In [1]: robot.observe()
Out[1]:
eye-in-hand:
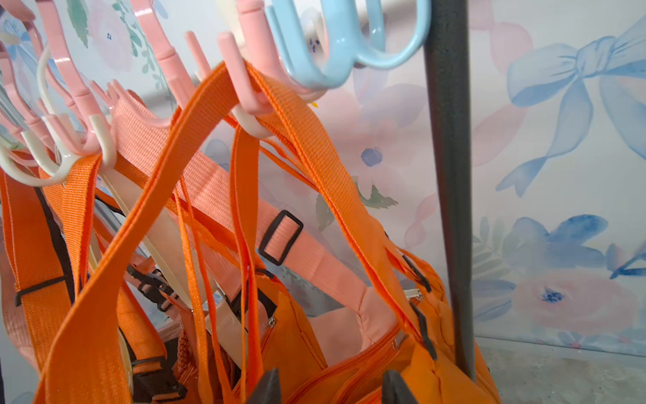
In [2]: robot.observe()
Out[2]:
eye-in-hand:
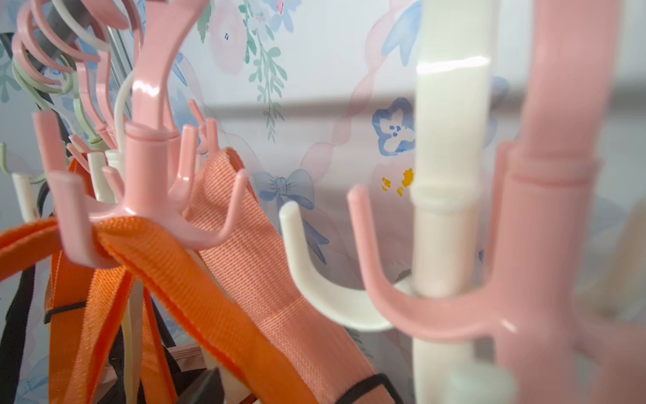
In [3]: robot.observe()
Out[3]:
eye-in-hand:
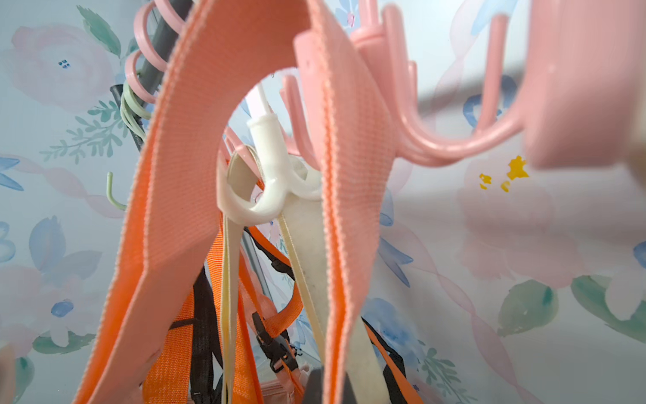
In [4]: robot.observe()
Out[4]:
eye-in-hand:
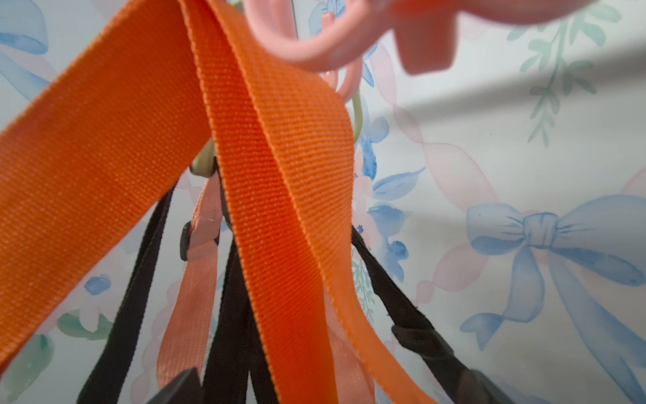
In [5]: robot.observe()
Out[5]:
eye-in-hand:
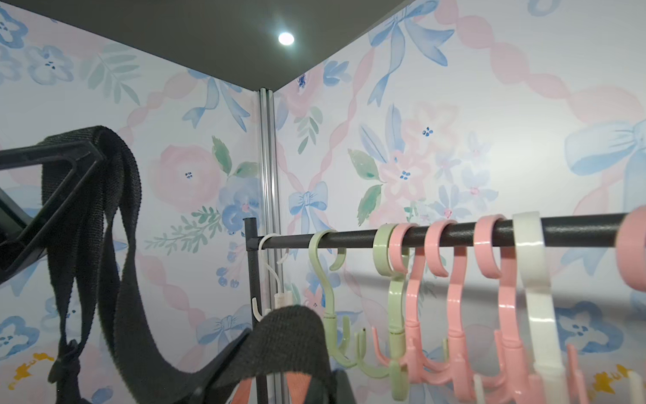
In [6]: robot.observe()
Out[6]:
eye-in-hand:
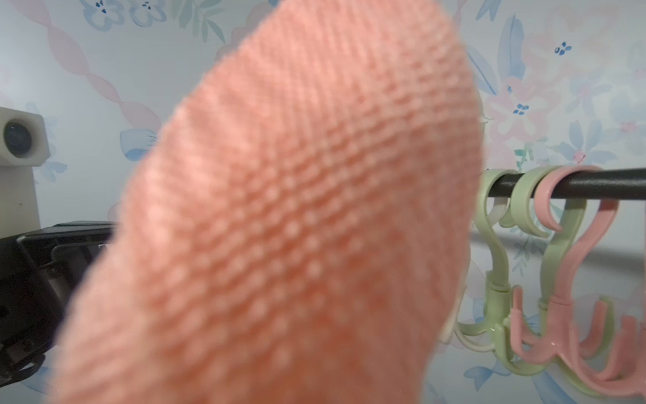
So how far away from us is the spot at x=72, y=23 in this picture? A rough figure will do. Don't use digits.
forty-eight centimetres
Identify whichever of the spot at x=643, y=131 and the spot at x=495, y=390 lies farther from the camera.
the spot at x=495, y=390
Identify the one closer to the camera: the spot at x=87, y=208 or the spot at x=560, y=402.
the spot at x=560, y=402
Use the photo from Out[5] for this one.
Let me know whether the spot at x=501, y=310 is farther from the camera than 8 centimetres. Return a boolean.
true
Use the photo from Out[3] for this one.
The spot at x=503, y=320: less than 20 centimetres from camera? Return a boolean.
false
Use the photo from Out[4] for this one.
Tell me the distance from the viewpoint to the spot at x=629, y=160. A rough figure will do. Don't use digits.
nineteen centimetres
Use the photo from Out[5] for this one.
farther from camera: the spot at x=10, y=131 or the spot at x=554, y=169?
the spot at x=10, y=131
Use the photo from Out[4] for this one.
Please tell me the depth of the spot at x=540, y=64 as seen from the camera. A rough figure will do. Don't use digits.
twenty-three centimetres
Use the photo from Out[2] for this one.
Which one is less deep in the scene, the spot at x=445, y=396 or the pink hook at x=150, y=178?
the spot at x=445, y=396
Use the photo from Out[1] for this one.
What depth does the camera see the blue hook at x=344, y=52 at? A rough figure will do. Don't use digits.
eleven centimetres
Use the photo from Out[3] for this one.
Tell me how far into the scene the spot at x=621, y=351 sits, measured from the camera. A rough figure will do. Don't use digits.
twenty-five centimetres
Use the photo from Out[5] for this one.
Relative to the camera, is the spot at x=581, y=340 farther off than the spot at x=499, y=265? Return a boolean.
true
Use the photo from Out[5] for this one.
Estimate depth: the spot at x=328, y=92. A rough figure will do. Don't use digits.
sixty-five centimetres
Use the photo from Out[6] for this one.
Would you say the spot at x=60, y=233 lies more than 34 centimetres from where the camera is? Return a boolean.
false
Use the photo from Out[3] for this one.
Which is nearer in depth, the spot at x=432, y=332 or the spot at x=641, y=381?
the spot at x=641, y=381
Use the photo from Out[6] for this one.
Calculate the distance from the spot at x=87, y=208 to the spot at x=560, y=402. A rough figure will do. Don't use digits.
seventy-seven centimetres
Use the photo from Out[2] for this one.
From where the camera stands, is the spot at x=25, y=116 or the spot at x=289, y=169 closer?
the spot at x=289, y=169
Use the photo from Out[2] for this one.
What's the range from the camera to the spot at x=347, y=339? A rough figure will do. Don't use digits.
sixteen centimetres
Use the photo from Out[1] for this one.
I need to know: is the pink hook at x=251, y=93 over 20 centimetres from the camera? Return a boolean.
false
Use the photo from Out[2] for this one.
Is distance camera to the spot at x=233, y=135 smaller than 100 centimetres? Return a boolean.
true
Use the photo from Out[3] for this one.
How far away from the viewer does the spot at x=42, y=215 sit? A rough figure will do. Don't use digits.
fifty-three centimetres
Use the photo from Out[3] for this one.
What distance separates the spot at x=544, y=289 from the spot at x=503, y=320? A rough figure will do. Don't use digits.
six centimetres
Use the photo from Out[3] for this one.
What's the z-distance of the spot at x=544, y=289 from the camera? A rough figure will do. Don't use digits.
twenty-nine centimetres
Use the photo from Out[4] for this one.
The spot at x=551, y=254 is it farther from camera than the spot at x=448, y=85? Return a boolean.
false
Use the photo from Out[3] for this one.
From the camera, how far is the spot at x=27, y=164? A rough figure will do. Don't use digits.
fifty-two centimetres
